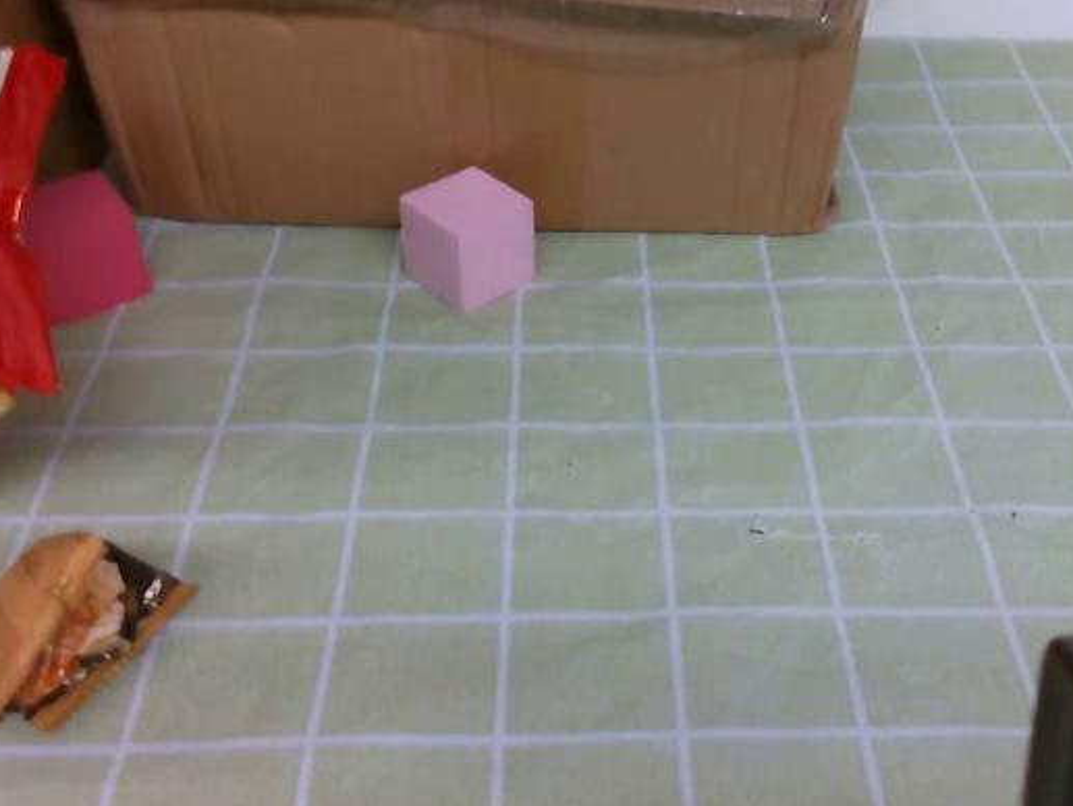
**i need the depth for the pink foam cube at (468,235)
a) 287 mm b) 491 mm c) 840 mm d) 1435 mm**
b)

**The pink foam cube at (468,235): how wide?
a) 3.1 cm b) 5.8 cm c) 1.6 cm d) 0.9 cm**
b)

